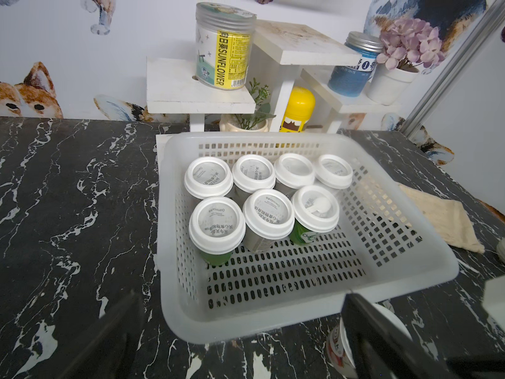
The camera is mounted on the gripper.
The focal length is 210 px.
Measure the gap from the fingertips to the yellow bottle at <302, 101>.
Approx. 401 millimeters
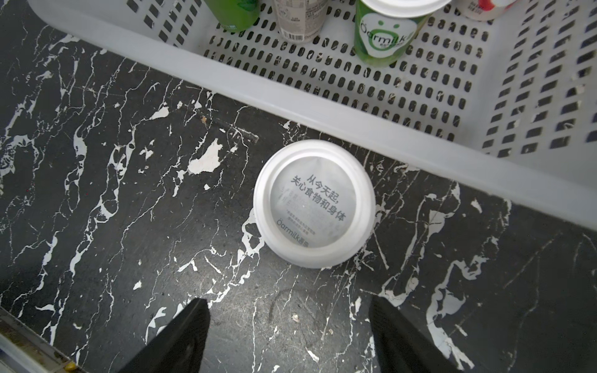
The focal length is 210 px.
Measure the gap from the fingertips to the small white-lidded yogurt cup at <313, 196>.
Approx. 57 millimeters
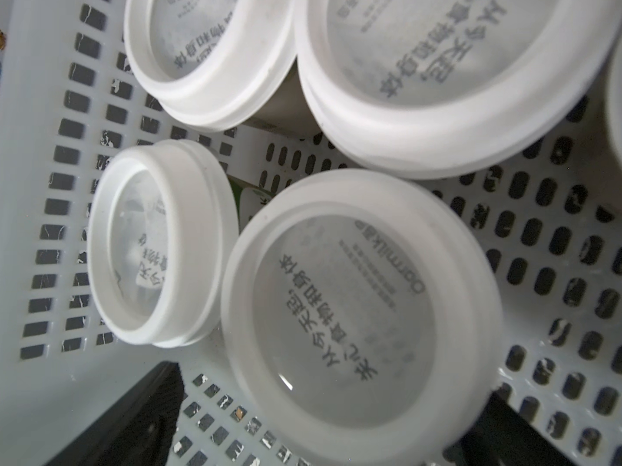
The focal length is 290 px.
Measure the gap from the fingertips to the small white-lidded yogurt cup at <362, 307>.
Approx. 37 millimeters
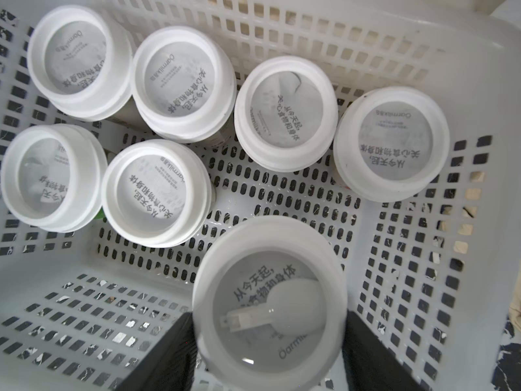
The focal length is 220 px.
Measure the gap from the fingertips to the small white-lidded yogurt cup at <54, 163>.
Approx. 182 millimeters
